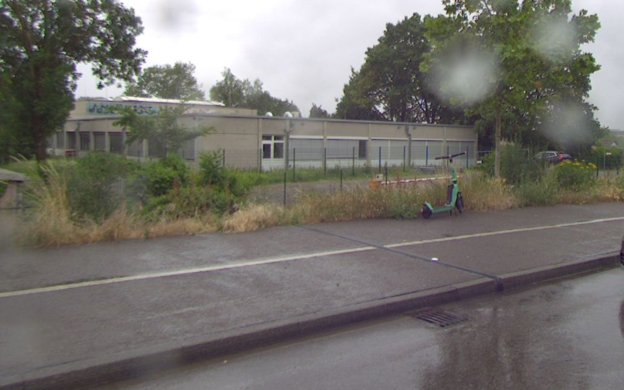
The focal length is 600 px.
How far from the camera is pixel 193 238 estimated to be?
8.38 metres

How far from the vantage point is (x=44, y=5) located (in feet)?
99.4

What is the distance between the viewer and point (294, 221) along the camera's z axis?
33.5 feet

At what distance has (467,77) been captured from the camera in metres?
14.1

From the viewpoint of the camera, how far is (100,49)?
3552 cm

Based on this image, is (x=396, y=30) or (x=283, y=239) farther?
(x=396, y=30)

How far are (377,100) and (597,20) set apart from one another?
56632mm

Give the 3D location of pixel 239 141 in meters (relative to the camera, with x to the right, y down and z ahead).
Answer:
(-5.08, -3.71, 43.71)

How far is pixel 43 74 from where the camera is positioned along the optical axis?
30427mm

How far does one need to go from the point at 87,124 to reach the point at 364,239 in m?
58.4

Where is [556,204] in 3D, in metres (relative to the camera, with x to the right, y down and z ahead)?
(5.64, 0.23, 13.44)

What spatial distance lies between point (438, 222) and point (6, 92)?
30307 millimetres

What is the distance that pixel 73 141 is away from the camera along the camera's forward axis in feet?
228

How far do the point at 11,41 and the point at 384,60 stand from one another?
149ft

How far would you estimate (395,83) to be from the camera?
68453mm

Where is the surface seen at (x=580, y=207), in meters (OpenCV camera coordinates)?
(6.07, 0.28, 13.12)

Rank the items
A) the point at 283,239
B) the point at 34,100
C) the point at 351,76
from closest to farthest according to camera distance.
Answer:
the point at 283,239
the point at 34,100
the point at 351,76

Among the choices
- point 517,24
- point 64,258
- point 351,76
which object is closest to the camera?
point 64,258

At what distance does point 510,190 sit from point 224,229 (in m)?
7.79

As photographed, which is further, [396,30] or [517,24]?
[396,30]

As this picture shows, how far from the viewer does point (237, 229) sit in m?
9.16

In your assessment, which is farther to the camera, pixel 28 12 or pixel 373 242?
pixel 28 12

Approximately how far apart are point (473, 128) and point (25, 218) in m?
50.7
